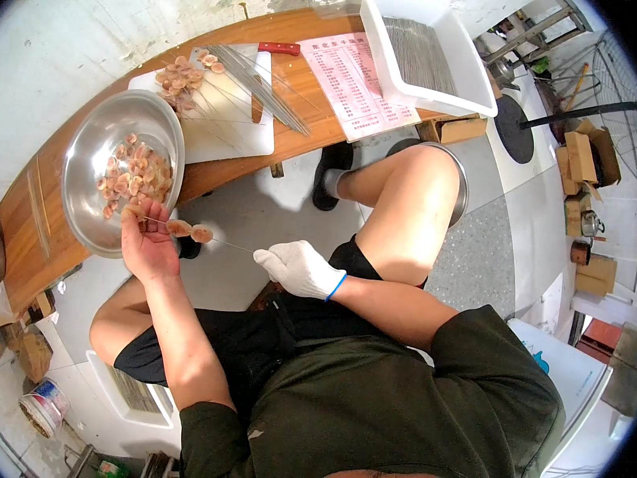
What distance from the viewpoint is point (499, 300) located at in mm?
999

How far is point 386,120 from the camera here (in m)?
0.505

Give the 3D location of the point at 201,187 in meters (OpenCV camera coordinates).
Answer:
(-0.243, -0.109, 0.462)

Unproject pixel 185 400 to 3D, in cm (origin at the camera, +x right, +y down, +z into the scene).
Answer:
(-18.7, 23.2, 25.6)

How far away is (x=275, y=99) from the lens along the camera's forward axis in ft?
1.492

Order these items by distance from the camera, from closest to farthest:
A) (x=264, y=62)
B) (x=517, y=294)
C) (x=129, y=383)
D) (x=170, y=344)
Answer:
(x=170, y=344) < (x=264, y=62) < (x=129, y=383) < (x=517, y=294)

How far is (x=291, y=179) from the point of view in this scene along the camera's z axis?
2.554 feet

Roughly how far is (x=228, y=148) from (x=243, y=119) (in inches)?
2.71

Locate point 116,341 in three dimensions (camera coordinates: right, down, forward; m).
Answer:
(-0.356, 0.183, 0.295)

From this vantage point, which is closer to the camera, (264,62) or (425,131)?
(264,62)

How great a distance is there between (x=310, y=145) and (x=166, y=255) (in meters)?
0.348

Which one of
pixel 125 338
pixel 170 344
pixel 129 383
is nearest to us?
pixel 170 344

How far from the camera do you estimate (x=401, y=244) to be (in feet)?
1.230

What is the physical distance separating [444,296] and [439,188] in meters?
0.753

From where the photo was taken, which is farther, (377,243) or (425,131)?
(425,131)

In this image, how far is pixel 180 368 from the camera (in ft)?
0.880

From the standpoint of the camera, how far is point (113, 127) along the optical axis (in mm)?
341

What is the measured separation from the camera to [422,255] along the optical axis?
0.377 metres

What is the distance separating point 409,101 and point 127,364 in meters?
0.832

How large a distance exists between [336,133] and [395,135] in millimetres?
451

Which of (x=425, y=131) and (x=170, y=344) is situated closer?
(x=170, y=344)

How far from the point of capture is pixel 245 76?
0.438m

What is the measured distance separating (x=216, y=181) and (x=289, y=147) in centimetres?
16.7
